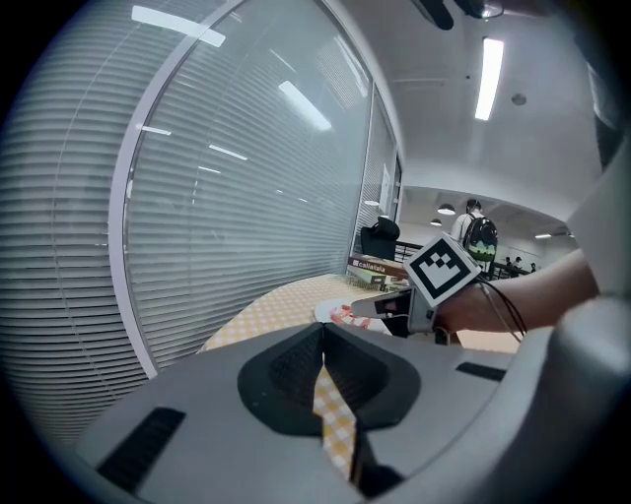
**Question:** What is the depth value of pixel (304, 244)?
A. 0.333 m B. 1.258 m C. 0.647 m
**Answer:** C

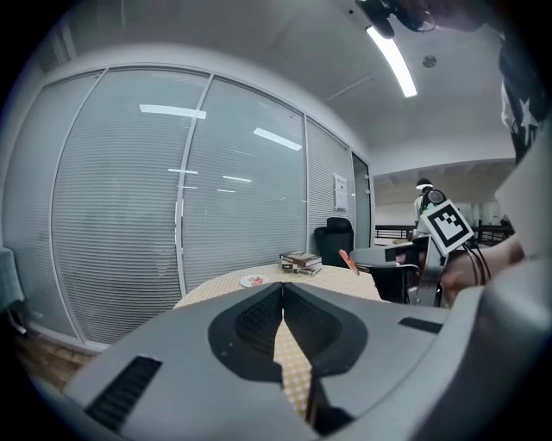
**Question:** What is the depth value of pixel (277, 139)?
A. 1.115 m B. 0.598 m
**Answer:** A

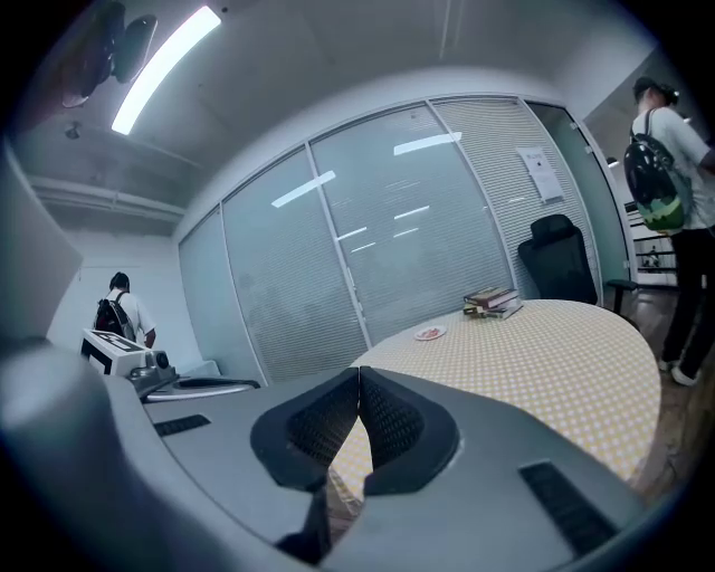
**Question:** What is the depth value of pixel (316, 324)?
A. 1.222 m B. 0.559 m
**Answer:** A

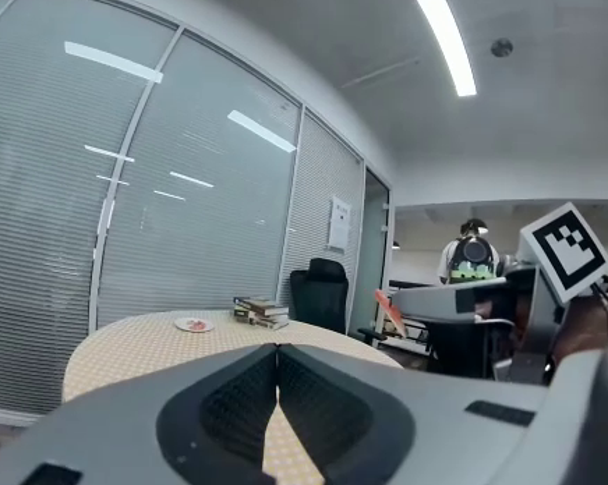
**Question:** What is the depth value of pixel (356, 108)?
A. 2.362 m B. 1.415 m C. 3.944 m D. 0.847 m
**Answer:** A

